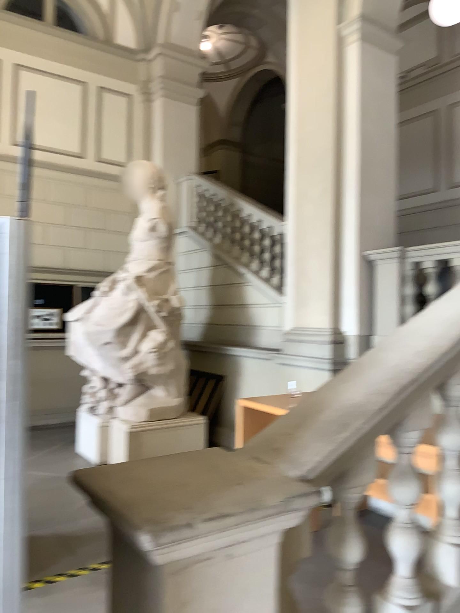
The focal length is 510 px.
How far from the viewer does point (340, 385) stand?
160 cm

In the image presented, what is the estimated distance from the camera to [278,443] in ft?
4.62

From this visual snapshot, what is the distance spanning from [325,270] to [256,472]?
388cm

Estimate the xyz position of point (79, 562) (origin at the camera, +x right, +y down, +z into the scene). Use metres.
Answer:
(-1.00, 1.76, 3.42)

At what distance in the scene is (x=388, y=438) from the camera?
156cm

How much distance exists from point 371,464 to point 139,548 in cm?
76

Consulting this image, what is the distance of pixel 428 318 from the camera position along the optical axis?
1.84m

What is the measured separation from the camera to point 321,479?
1359mm

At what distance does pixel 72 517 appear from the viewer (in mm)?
3984

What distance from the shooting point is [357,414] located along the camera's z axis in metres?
1.42

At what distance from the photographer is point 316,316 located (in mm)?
4945

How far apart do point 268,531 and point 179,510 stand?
24 centimetres

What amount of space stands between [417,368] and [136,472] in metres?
0.86

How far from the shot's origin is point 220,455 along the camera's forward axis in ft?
4.56

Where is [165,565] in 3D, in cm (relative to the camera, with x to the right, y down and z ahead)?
(-13, 53, 102)

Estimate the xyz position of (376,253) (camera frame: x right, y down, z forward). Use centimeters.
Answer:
(139, -43, 482)
